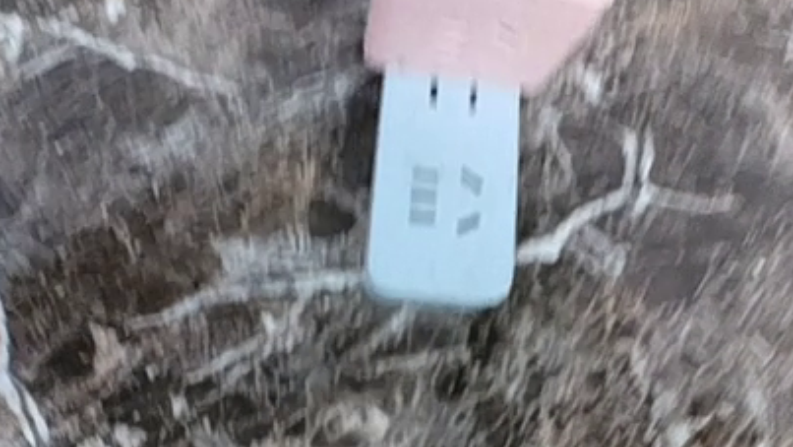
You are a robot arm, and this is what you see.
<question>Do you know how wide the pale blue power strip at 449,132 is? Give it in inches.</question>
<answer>1.7 inches</answer>
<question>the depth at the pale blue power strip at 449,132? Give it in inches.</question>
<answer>8.1 inches</answer>
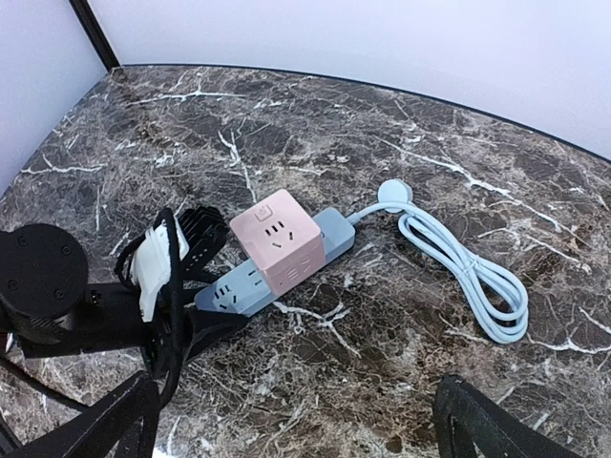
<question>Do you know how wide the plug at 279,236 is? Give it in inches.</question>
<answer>2.3 inches</answer>
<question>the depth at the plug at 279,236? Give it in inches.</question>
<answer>10.6 inches</answer>
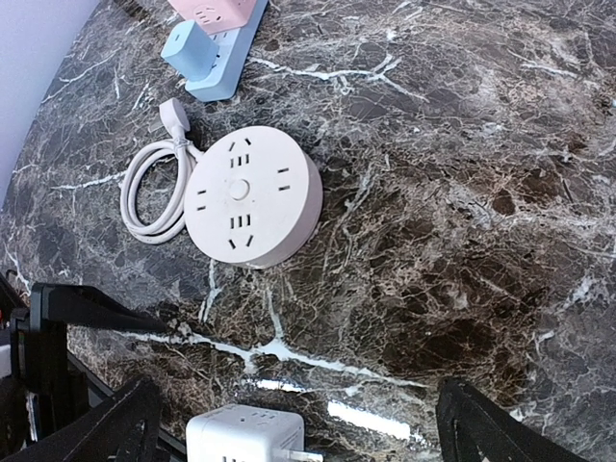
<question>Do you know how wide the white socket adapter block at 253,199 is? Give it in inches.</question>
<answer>3.8 inches</answer>
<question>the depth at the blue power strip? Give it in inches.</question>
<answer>9.4 inches</answer>
